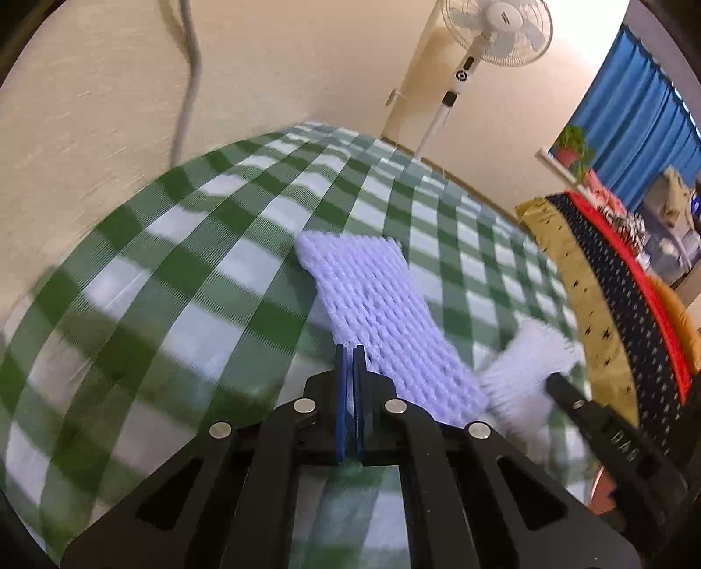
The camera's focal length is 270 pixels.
Input: quick check: pixel 191,260 or pixel 504,177 closer to cam?
Output: Looks like pixel 191,260.
Input: Figure out whether pixel 247,443 or pixel 246,79 is nearer the camera.
Output: It looks like pixel 247,443 is nearer.
Input: Quick check: how far is pixel 504,177 from pixel 217,117?
Output: roughly 55.8 in
